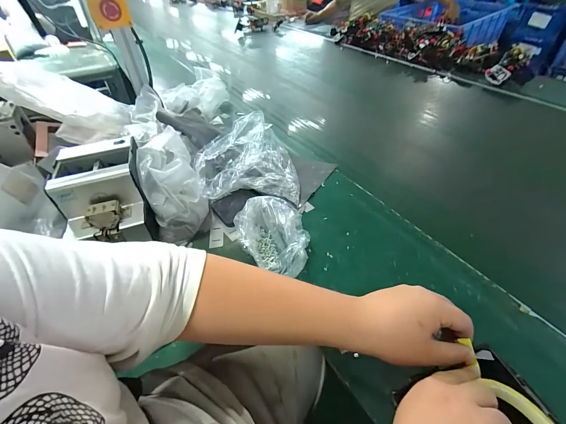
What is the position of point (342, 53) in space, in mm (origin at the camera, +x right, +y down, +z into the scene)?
(311, -835, 1482)

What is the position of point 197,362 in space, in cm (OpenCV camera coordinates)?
(-14.9, 26.2, 50.2)

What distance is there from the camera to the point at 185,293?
0.31 metres

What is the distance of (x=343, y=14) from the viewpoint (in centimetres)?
218.6

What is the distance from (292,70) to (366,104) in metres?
0.46

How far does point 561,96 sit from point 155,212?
4.608 ft

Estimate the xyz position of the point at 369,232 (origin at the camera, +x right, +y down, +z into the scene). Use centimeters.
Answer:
(16.4, 3.8, 54.7)

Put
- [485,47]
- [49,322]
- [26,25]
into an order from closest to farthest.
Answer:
[49,322]
[485,47]
[26,25]

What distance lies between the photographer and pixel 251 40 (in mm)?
1835

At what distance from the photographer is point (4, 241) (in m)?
0.21

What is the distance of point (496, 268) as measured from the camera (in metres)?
0.74

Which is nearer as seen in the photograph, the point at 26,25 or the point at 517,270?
the point at 517,270

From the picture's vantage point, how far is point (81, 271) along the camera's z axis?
0.24 meters

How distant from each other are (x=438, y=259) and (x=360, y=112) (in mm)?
709

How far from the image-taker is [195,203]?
0.52 m

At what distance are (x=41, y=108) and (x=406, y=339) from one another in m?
0.74

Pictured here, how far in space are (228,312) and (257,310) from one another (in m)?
0.03

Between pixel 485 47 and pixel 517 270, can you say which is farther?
pixel 485 47

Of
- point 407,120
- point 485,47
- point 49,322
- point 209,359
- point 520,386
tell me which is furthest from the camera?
point 485,47

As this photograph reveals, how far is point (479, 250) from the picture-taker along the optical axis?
0.76 meters

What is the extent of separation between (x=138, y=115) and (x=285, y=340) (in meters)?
0.62

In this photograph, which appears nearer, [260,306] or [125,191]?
[260,306]

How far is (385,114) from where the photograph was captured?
1002 mm
